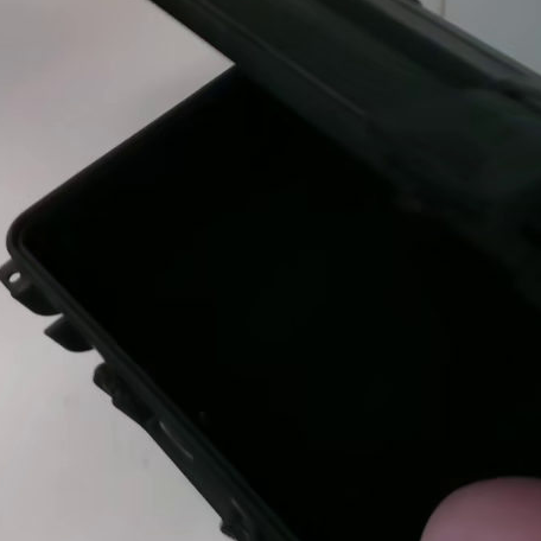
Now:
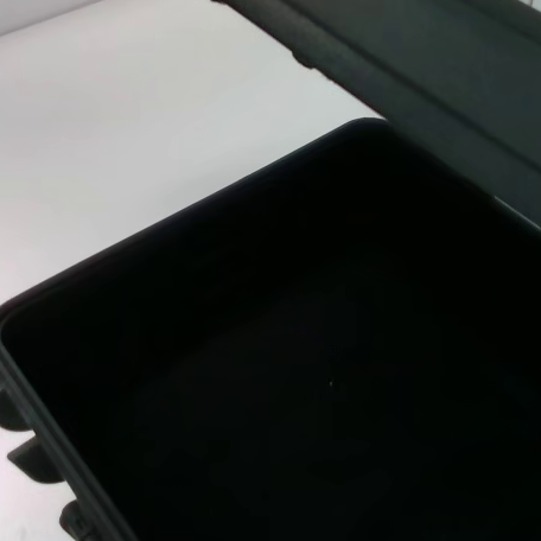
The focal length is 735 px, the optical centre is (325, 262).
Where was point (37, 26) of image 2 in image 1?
out of view
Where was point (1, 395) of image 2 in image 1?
[31, 288]
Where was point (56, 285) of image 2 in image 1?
[60, 195]
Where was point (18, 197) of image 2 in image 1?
[15, 120]
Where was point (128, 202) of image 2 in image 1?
[114, 114]
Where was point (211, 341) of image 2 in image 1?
[201, 230]
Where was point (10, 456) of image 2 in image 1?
[46, 331]
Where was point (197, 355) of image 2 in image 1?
[191, 243]
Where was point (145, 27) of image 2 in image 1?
out of view
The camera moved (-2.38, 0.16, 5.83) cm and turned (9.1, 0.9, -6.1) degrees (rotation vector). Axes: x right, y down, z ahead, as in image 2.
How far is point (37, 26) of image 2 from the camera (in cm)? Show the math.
In image 1: out of view, so can't triangulate
Depth by eye ≈ 58.9 cm
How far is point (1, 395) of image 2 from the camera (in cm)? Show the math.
In image 1: (31, 288)
Lens distortion: small
Without the rotation = (31, 288) rotated by (-9.1, -0.9, 6.1) degrees = (6, 374)
Shift in y = 374 - 395 = -21 px
Pixels from centre = 374 - 262 = 112 px
Depth = (focal length * move down - pixels from centre * move ahead) / shift = (735 * 0.16 - 112 * 5.83) / (-21) = (117.6 - 652.96) / (-21) = -535.36 / (-21) = 25.5 cm
